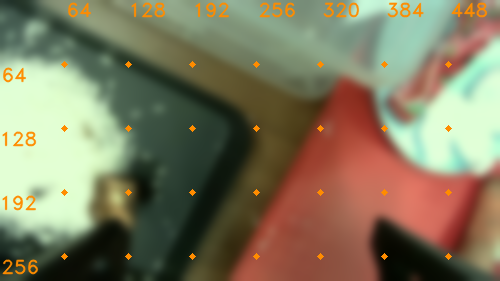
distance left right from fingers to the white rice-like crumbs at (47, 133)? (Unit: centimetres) 14.3 cm left
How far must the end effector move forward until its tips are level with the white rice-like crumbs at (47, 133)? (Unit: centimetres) roughly 9.0 cm
